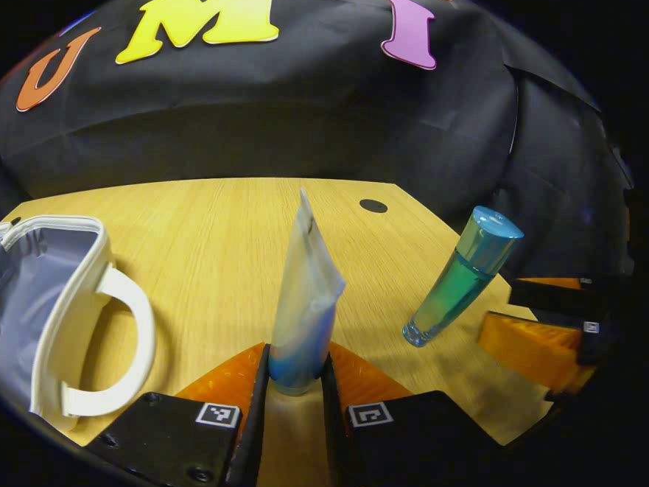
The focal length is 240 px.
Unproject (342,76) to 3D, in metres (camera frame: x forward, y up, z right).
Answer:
(0.328, 0.349, 0.045)

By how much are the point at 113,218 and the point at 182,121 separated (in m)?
0.227

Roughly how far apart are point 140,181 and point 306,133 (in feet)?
1.168

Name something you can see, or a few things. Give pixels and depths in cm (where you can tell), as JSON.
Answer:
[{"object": "open case", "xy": [29, 302]}, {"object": "tabletop", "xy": [213, 236], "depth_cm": 27.1}]

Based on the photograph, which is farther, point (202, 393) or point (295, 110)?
point (295, 110)

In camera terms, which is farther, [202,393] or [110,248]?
[110,248]

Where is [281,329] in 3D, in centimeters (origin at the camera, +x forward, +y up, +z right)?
(9.9, -4.5, -1.9)

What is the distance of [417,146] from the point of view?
0.453 metres

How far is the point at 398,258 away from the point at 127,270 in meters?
0.333

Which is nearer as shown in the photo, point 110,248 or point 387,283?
point 110,248

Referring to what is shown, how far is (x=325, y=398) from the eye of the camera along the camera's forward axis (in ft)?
0.264

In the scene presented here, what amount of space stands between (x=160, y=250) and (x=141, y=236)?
0.053 m

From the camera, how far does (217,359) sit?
0.147 m

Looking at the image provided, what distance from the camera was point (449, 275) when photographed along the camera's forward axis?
0.148m

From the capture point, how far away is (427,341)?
7.20 inches

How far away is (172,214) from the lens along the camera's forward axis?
0.292 meters

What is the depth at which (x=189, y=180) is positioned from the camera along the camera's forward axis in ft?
1.278

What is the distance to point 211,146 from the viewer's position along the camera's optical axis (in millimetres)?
359
